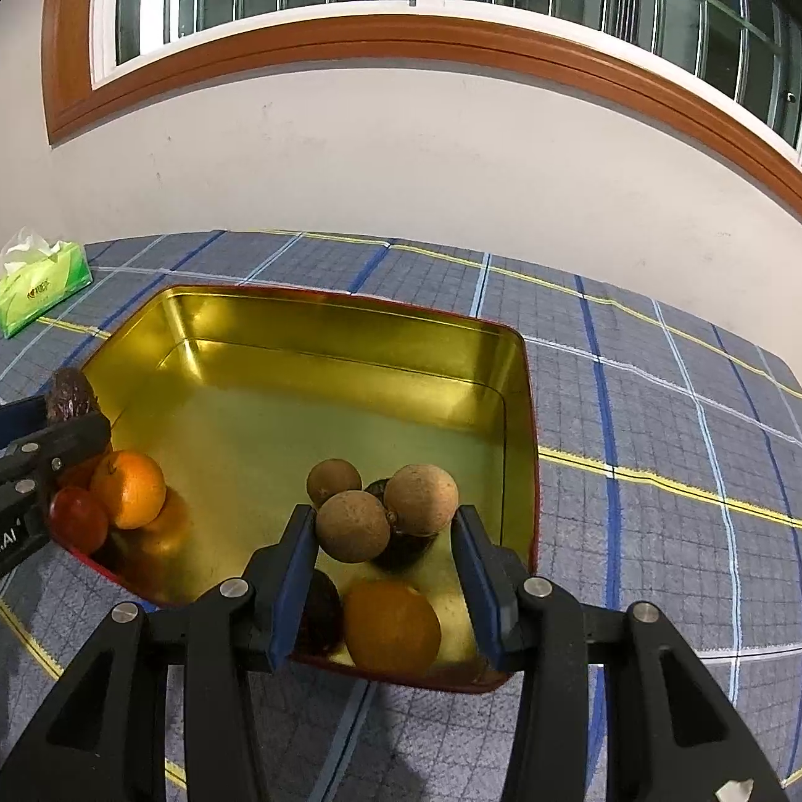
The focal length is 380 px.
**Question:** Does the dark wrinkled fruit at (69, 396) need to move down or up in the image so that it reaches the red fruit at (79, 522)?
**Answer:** down

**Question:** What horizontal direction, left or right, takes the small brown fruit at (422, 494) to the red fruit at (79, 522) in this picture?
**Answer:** left

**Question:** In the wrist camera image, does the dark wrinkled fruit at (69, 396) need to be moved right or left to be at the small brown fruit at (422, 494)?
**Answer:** right

